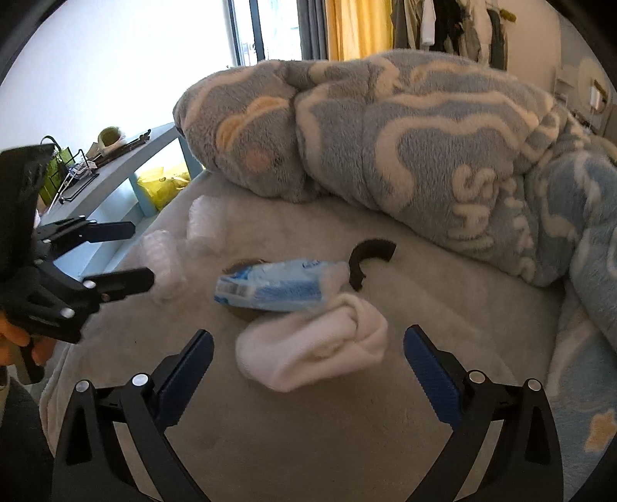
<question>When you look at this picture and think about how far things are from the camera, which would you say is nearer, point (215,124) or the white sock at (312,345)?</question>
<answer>the white sock at (312,345)</answer>
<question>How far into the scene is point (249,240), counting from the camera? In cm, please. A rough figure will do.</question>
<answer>roughly 22 centimetres</answer>
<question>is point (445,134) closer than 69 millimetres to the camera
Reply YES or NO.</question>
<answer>NO</answer>
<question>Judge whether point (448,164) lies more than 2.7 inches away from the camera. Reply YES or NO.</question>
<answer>YES</answer>
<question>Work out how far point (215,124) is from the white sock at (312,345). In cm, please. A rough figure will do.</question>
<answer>roughly 22 centimetres</answer>
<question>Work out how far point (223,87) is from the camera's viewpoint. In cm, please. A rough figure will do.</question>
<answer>roughly 18 centimetres</answer>
